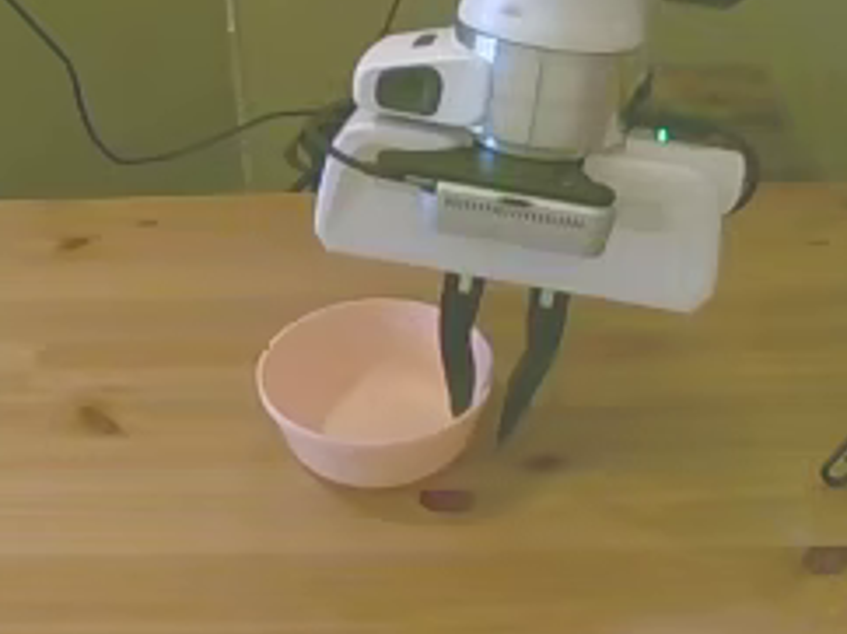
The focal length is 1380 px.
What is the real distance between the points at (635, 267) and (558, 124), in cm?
8.9
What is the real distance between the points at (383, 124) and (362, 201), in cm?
4.5
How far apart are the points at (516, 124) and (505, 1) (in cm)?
5.4
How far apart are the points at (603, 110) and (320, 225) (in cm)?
15.2
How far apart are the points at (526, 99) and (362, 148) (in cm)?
8.9
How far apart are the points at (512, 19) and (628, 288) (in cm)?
14.7
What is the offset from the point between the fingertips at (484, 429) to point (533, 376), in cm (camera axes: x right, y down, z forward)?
2.3, -3.0, -2.9
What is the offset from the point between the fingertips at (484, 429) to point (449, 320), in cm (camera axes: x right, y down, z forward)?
-2.0, -5.8, -3.3
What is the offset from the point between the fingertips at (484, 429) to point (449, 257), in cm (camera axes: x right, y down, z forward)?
-2.1, -9.0, -5.4
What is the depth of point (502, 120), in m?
0.624
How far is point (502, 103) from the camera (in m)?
0.621
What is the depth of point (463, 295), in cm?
69.4
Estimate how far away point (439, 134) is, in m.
0.645
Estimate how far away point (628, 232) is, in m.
0.659
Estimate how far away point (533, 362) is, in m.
0.702
